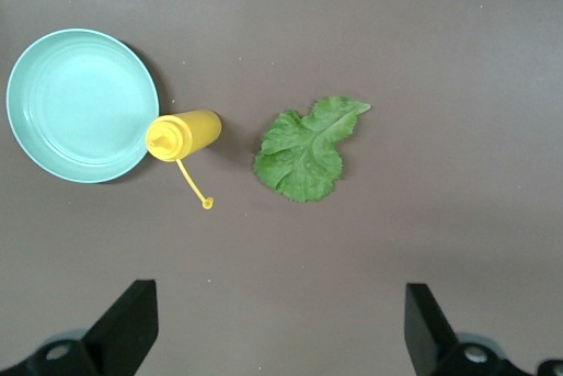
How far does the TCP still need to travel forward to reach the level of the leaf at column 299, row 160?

About 0.396 meters

